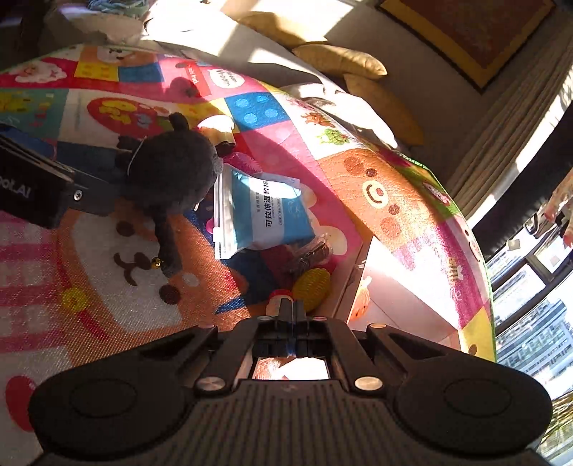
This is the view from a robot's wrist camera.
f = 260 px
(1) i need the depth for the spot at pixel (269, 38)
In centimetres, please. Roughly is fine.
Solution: 98 cm
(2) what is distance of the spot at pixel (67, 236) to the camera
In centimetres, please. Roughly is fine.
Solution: 14 cm
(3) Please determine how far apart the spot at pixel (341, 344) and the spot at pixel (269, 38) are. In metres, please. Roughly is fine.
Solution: 1.34 m
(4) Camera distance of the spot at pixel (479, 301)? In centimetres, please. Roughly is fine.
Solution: 42 cm
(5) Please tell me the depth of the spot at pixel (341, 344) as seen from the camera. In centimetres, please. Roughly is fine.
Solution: 8 cm
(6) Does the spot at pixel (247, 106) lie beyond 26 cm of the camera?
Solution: yes
